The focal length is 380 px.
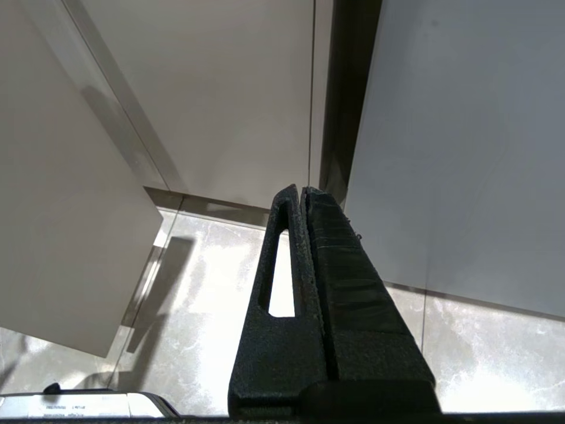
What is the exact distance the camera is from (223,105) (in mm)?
572

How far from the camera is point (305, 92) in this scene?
20.14 inches

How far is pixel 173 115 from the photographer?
62.7 centimetres

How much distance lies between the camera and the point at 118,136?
72.8 centimetres

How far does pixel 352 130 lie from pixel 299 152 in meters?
0.121

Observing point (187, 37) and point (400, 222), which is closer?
point (187, 37)

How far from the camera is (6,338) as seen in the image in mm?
856

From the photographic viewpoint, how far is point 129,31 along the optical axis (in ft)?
1.581

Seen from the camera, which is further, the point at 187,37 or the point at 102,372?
the point at 102,372

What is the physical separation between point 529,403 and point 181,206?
870mm

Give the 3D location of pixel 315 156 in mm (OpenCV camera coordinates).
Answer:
(55, -92, 639)

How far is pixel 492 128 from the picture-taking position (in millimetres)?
381

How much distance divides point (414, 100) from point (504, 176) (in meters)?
0.161

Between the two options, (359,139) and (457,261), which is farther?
(457,261)

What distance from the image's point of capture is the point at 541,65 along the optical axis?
1.013ft

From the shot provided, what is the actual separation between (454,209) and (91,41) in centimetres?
55.4

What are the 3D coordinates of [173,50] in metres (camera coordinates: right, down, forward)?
(-0.144, -0.213, 0.494)
